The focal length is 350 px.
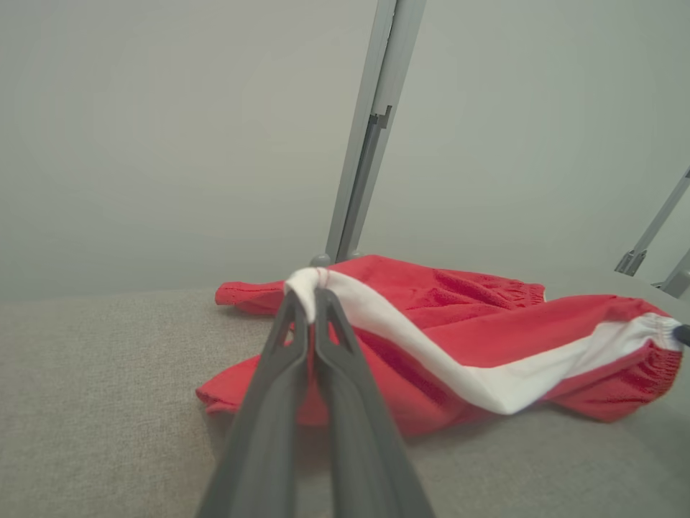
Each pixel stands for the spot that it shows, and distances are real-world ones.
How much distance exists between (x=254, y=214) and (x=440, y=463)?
1.500ft

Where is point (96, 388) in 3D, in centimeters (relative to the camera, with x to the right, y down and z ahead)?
(-14.0, 7.3, 18.4)

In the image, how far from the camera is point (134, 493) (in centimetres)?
14.2

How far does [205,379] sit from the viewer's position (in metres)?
0.205

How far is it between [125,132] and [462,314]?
1.446 feet

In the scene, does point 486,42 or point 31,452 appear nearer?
point 31,452

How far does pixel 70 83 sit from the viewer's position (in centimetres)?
37.4

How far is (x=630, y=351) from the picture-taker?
0.231 m

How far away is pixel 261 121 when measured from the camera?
0.493m

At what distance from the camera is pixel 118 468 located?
149mm

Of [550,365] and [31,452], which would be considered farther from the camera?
[550,365]

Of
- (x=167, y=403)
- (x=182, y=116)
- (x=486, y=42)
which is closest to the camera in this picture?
(x=167, y=403)

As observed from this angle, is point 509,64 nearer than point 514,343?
No

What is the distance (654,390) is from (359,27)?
0.508 meters

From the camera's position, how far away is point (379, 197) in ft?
2.164

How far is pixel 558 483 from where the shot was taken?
0.636 ft

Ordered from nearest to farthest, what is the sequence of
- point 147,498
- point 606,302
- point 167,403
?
point 147,498 < point 167,403 < point 606,302

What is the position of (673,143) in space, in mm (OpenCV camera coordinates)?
(825, -291, 926)

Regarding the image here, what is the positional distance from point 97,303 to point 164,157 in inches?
10.61

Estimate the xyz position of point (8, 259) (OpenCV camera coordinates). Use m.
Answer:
(-0.447, -0.001, 0.426)

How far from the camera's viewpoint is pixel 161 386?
195 mm

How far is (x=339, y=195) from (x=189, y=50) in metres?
0.303

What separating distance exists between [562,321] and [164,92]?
47.6 cm
